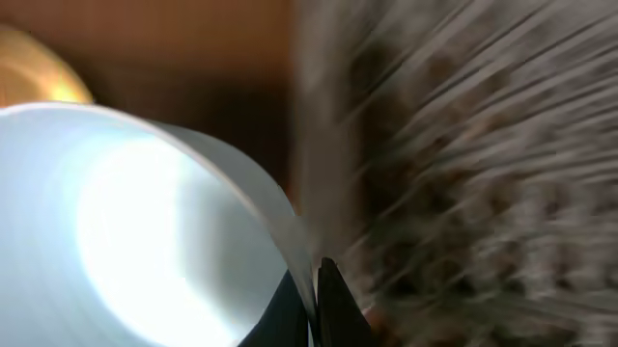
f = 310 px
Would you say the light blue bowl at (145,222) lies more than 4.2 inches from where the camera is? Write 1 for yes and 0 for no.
1
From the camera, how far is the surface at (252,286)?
13.8 centimeters.
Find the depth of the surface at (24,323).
12.0 centimeters.
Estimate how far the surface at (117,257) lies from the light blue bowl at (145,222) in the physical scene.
2.2 centimeters.
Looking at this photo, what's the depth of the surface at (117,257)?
14.4 centimeters.
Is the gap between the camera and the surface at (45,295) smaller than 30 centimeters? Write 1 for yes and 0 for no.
1
